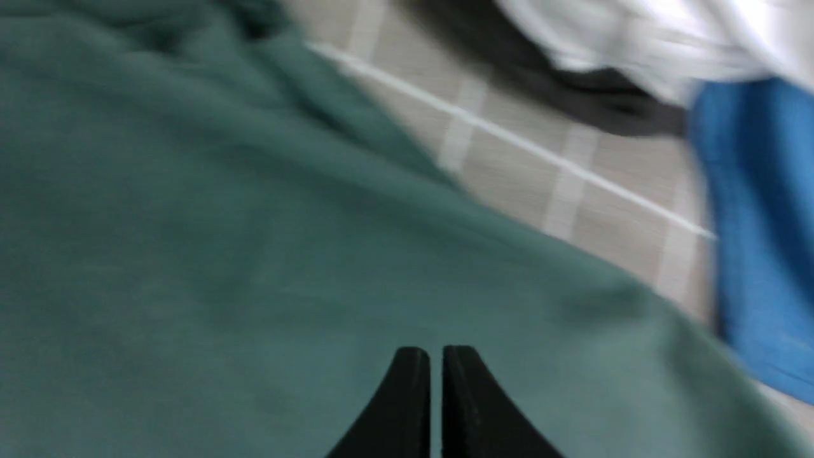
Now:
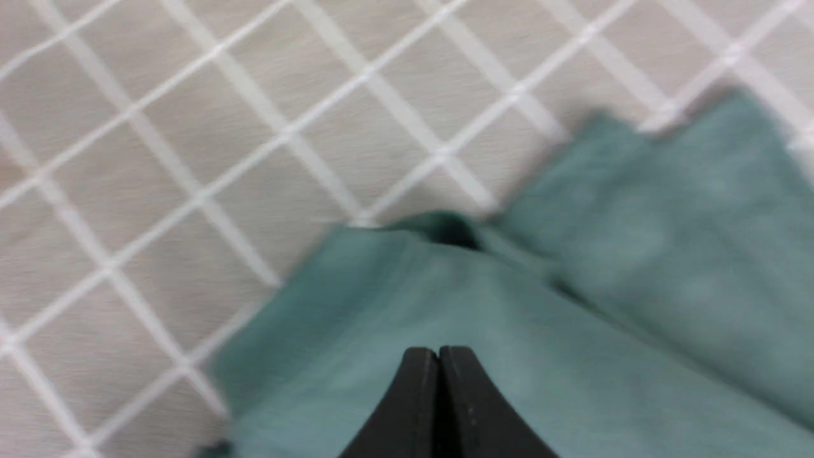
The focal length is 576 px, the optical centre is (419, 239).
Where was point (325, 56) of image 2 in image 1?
out of view
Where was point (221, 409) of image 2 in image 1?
out of view
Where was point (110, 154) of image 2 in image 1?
out of view
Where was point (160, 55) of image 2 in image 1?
out of view
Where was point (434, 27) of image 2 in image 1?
out of view
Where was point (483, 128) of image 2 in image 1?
out of view
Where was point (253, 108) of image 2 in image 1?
out of view
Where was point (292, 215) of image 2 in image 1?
out of view
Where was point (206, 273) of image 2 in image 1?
out of view
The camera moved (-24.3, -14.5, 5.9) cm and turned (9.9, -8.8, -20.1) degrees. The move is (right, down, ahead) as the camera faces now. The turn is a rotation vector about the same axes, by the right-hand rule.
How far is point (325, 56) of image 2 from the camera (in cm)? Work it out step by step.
In image 1: out of view, so can't triangulate
Depth ≈ 24.0 cm
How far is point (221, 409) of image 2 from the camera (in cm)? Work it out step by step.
In image 1: out of view, so can't triangulate
Depth ≈ 19.8 cm
